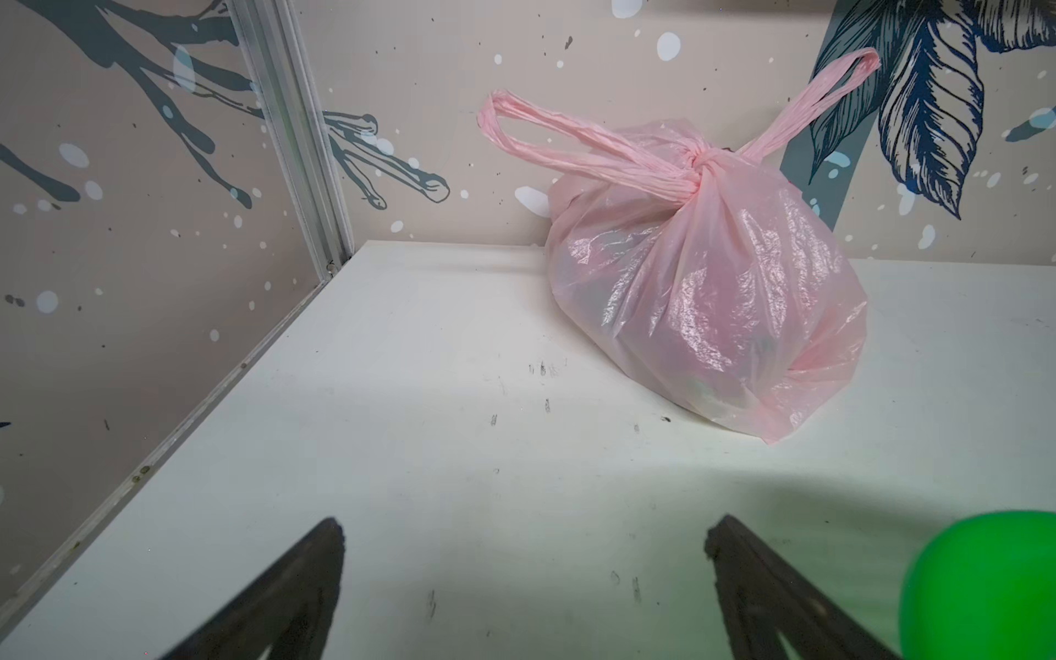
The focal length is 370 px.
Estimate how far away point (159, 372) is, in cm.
29.7
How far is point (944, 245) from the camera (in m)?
0.462
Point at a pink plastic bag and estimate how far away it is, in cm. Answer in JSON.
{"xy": [702, 276], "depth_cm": 22.9}
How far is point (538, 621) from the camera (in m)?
0.171
